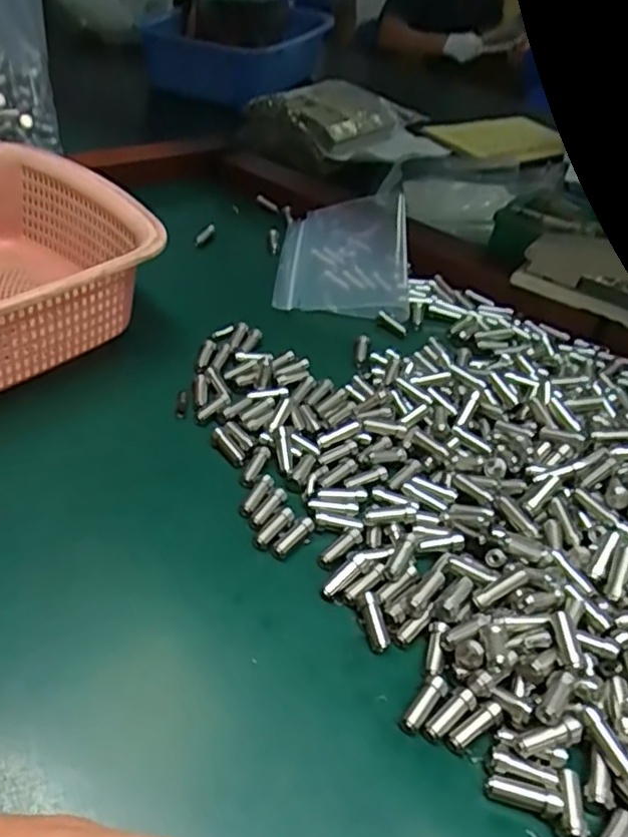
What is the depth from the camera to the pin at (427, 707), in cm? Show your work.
Edge pixels: (442, 677), (406, 732)
True span parallel to the image plane ≈ 2.8 cm
Span in pixels = √((442 - 406)² + (732 - 677)²) = 66 px
Focal length ≈ 650 px
Depth = focal length × true span / span in pixels = 650 × 2.8 / 66 = 27.6 cm
